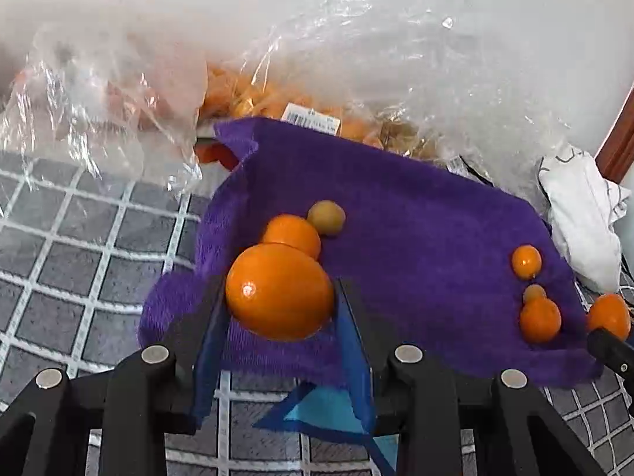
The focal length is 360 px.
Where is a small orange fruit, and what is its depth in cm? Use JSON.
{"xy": [290, 230], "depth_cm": 21.3}
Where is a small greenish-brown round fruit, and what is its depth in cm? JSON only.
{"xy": [326, 214], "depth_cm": 26.0}
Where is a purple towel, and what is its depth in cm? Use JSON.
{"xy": [427, 241], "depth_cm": 29.9}
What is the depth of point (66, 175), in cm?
23.3
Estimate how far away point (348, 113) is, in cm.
37.4
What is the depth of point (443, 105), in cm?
39.8
